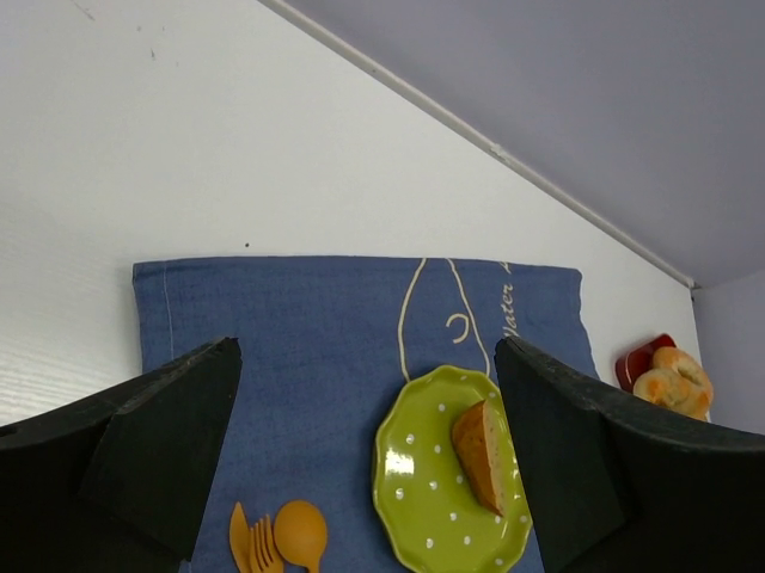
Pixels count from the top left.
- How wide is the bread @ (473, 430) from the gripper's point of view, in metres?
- about 0.037m
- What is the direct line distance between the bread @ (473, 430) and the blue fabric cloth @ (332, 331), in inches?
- about 6.1in
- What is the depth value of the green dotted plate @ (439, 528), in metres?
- about 0.406m
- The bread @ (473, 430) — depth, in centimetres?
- about 41.7cm
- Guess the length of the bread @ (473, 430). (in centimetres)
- about 9.0cm
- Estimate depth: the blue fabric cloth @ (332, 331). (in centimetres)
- about 40.9cm
